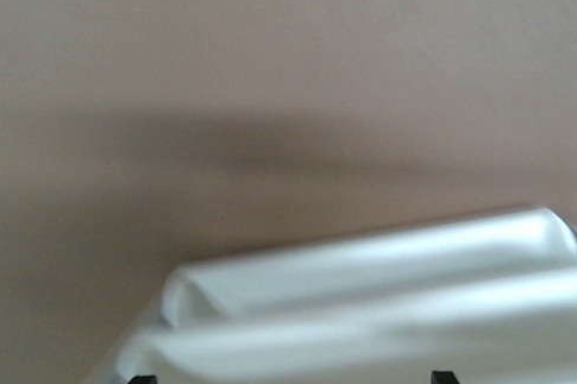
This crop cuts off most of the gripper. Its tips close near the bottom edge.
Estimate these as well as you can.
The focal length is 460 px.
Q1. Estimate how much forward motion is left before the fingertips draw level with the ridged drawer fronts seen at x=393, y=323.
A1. 2.8 in in the pointing direction.

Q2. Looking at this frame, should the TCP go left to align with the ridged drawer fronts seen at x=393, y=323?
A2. no

